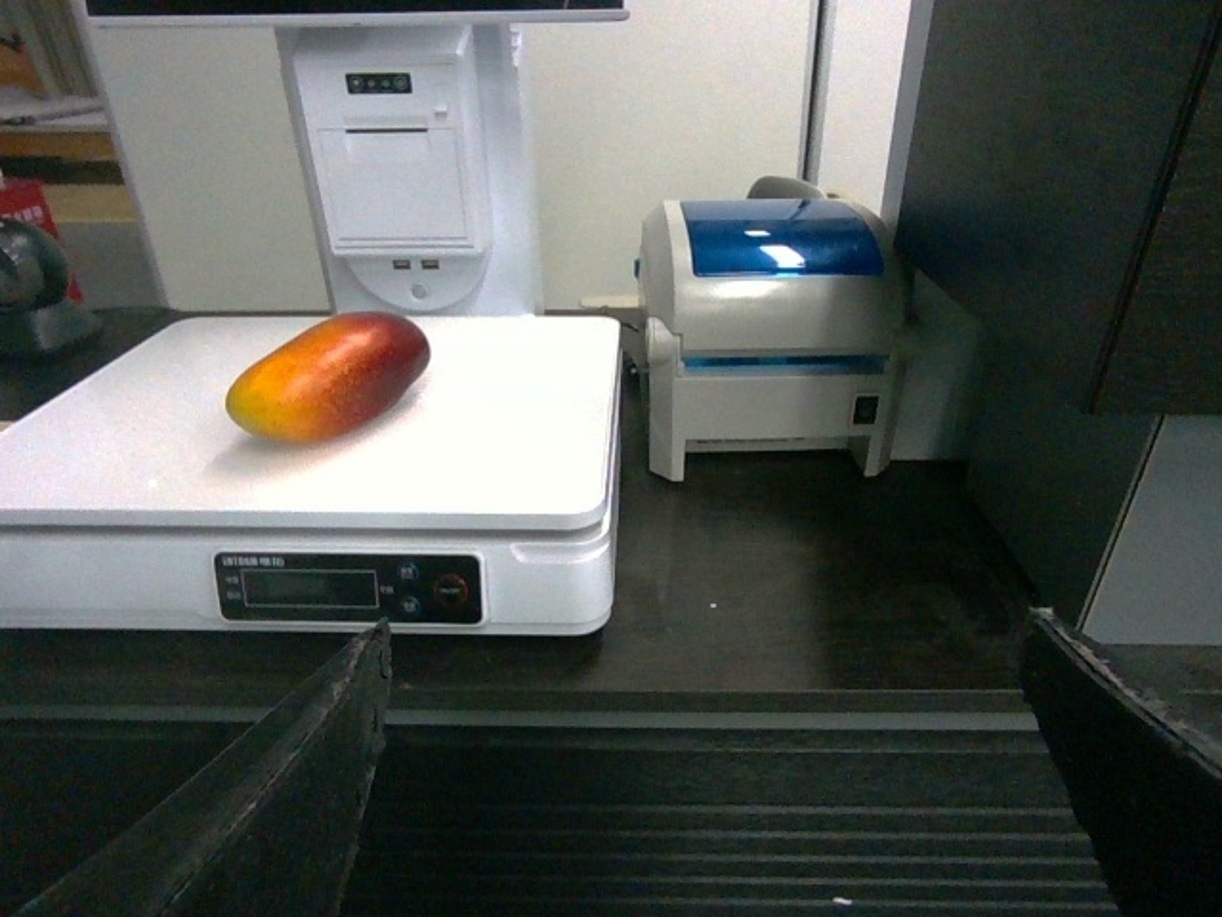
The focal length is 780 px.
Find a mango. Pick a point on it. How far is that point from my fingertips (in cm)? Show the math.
Where the fingertips would meet: pixel (694, 651), depth ~ 10.1 cm
Mango: pixel (346, 371), depth ~ 40.8 cm
Ahead = object depth - fingertip depth = 40.8 - 10.1 = 30.7 cm
Right of the fingertips ~ -15.6 cm
Down from the fingertips ~ -7.8 cm
Total distance = sqrt(ahead**2 + right**2 + down**2) = sqrt(30.7**2 + (-15.6)**2 + (-7.8)**2) = 35.3 cm
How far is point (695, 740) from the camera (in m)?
0.405
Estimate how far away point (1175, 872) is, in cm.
7.5
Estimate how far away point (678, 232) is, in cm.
52.2
